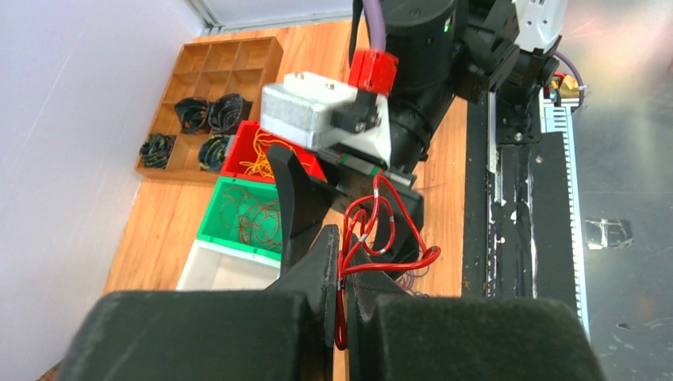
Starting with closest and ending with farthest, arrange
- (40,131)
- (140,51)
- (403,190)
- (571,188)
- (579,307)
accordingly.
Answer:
(403,190), (579,307), (571,188), (40,131), (140,51)

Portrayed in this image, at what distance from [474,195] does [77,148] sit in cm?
73.7

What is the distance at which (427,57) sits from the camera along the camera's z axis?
0.214m

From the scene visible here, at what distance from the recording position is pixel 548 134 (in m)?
0.573

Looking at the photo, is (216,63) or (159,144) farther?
(216,63)

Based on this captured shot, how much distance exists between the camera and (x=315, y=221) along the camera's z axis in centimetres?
28.6

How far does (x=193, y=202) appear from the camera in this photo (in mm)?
726

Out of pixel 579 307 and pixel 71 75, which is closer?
pixel 579 307

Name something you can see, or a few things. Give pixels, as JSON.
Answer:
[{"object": "thin red cable", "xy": [387, 232]}]

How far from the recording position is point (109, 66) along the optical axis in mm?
700

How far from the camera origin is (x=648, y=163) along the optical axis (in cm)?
51.8

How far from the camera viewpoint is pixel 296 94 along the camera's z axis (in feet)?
0.554

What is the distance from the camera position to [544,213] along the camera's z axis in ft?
1.741

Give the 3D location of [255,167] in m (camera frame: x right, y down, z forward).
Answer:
(-0.175, -0.054, 0.693)

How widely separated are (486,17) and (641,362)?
478mm

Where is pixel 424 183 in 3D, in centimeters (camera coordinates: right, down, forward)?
(14.4, -1.8, 60.5)

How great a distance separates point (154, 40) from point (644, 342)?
1069 mm

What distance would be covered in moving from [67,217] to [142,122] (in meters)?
0.258
